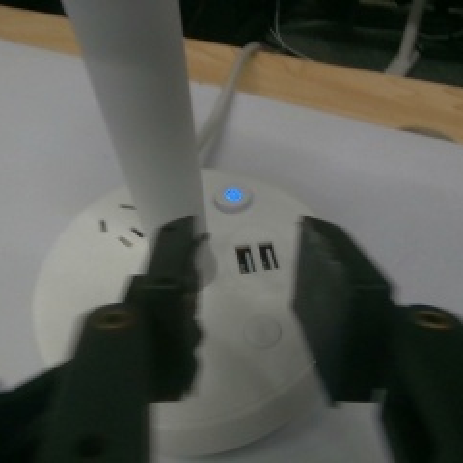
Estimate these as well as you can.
If the fingers spread to 2.8cm, is the small round button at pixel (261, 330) narrow enough for them? Reply YES or NO.
Answer: YES
What camera-frame translation would place the small round button at pixel (261, 330) exactly where the small blue light at pixel (232, 193) is (left/right, up/down, forward/back)?
Answer: 0.7cm left, 4.8cm up and 3.9cm forward
